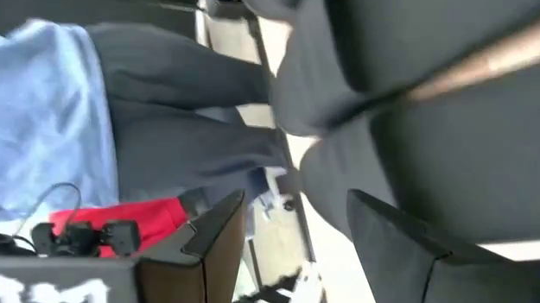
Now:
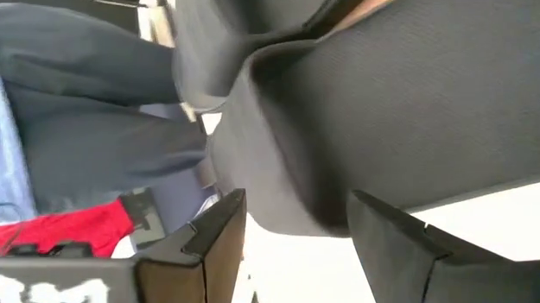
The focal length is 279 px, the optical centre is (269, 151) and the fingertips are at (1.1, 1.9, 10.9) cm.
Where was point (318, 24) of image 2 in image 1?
[418, 81]
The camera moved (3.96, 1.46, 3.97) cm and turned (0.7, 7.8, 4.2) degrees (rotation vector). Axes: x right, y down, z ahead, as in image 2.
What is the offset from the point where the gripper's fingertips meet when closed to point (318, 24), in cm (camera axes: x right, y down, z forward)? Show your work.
Match in image 1: (418, 81)
Lens distortion: small
With the camera's turn undone = (418, 81) rotated by (-0.7, -7.8, -4.2) degrees = (367, 80)
Parallax in y = 80 − 24 = 56 px
Pixels from centre = 80 − 151 = -71 px
Depth = (focal length × move down − pixels from centre × move ahead) ÷ parallax = (279 × 1.46 − (-71) × 3.97) ÷ 56 = (407.34 − (-281.87)) ÷ 56 = 689.21 ÷ 56 = 12.3 cm
Right of the camera = (x − centre x) × depth ÷ focal length = (318 − 269) × 12.3 ÷ 279 = 2.2 cm
Down from the camera = (y − centre y) × depth ÷ focal length = (24 − 151) × 12.3 ÷ 279 = -5.6 cm
From the fingertips = (right, down, depth) − fingertips = (2.2, -5.6, 12.3) − (1.1, 1.9, 10.9) = (1.1, -7.5, 1.4) cm
Between the fingers? no
